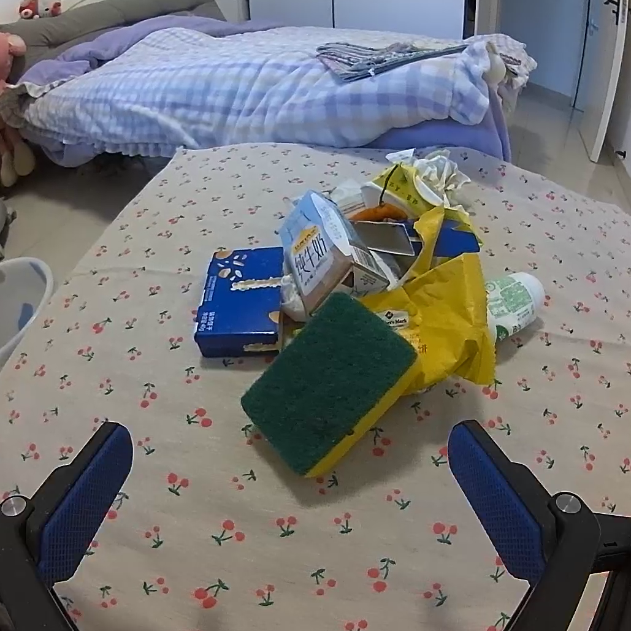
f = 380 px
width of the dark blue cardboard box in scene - 57 mm
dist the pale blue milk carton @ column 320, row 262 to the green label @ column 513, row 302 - 149 mm
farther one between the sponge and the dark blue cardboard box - the dark blue cardboard box
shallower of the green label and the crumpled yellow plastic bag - the crumpled yellow plastic bag
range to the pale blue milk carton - 249 mm
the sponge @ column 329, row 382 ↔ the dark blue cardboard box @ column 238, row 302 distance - 103 mm
